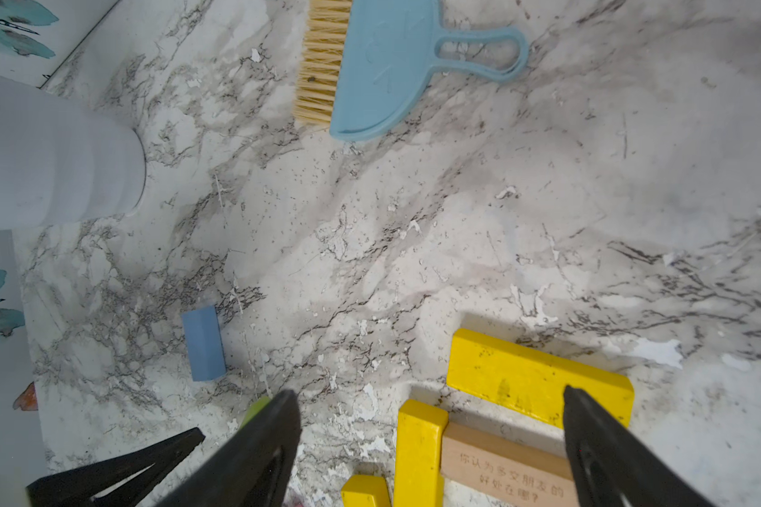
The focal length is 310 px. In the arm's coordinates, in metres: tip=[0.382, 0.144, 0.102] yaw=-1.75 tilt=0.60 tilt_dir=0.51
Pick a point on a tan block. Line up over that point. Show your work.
Tan block: pixel (504, 471)
Where the gripper would land: (489, 325)
Gap right in the picture ~ 0.012 m
Gap up in the picture ~ -0.073 m
Picture right, in the arm's axes = (cos(yaw), sin(yaw)) = (cos(-1.75), sin(-1.75)) = (-0.178, -0.984)
Picture up, in the arm's axes = (-sin(yaw), cos(yaw)) = (0.984, -0.178)
Move = gap right * picture right + gap up * picture up = 0.012 * (-0.178, -0.984) + (-0.073) * (0.984, -0.178) = (-0.074, 0.001) m
Goal = tip + move = (0.382, 0.144) + (-0.074, 0.001) = (0.308, 0.145) m
Distance to move = sqrt((-0.074)**2 + 0.001**2) = 0.074 m
Lined up already (within 0.02 m)? 0.074 >= 0.02, so no
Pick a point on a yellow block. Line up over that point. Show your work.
Yellow block: pixel (518, 375)
Where the gripper would land: (489, 325)
Gap right in the picture ~ 0.019 m
Gap up in the picture ~ -0.020 m
Picture right, in the arm's axes = (cos(yaw), sin(yaw)) = (cos(-1.75), sin(-1.75)) = (-0.178, -0.984)
Picture up, in the arm's axes = (-sin(yaw), cos(yaw)) = (0.984, -0.178)
Move = gap right * picture right + gap up * picture up = 0.019 * (-0.178, -0.984) + (-0.020) * (0.984, -0.178) = (-0.023, -0.015) m
Goal = tip + move = (0.382, 0.144) + (-0.023, -0.015) = (0.359, 0.129) m
Distance to move = sqrt((-0.023)**2 + (-0.015)**2) = 0.027 m
Lined up already (within 0.02 m)? 0.027 >= 0.02, so no
